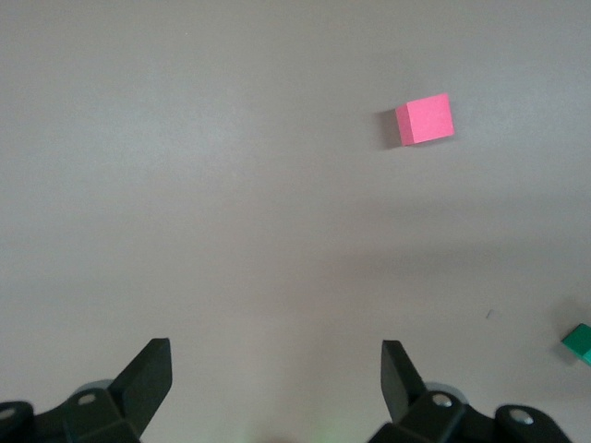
> If you ran np.fliplr on the photo, which side would the green cube at (577, 341) appear on, left or right?
left
> Which horizontal direction in the camera image points from the green cube at (577, 341) toward the pink-red cube at (423, 119): right or left?
left
> Sweeping your gaze down the frame from its upper edge, which would you notice first, the green cube at (577, 341) or the pink-red cube at (423, 119)?
the pink-red cube
